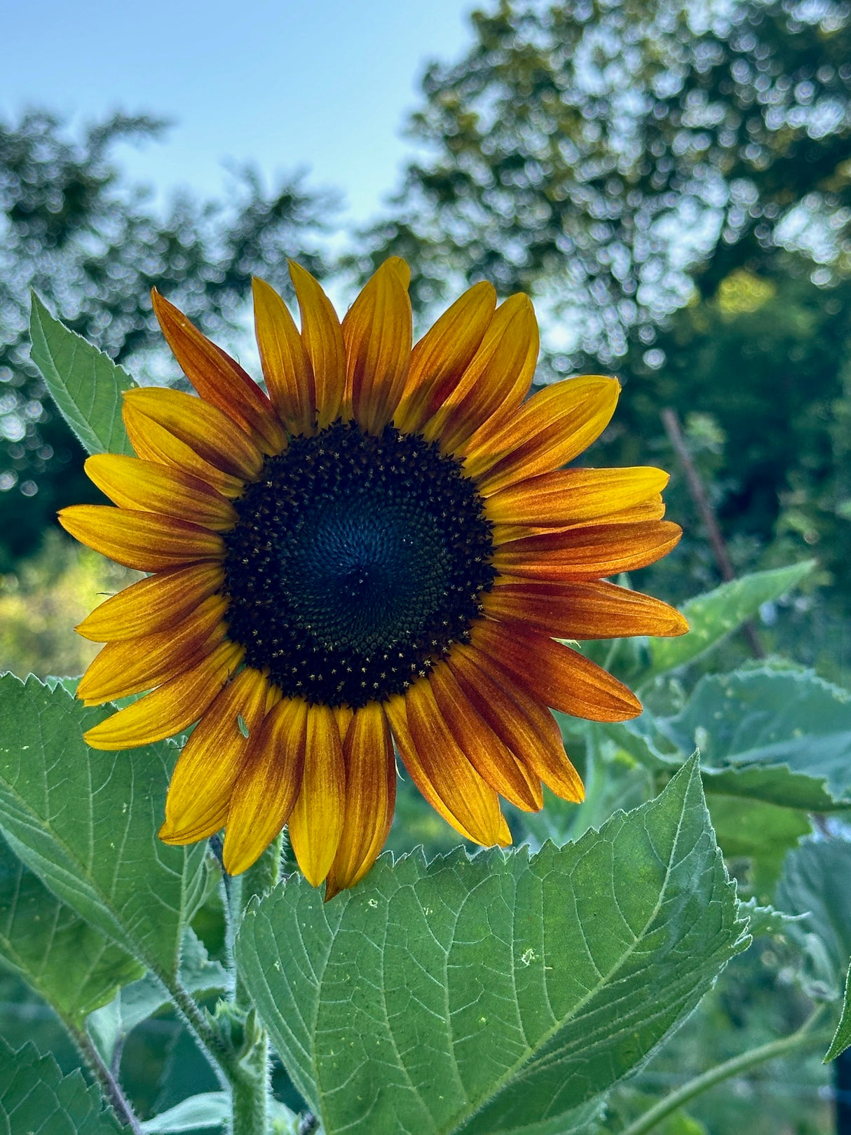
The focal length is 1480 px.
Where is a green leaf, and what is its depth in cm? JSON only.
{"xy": [724, 614], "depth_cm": 47.0}
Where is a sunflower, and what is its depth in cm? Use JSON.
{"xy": [364, 571], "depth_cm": 37.6}
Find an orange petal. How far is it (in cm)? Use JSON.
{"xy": [582, 610], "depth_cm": 34.8}
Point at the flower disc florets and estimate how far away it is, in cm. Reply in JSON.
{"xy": [357, 564], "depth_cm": 37.6}
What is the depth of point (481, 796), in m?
0.34
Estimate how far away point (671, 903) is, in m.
0.29
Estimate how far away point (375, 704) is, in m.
0.36
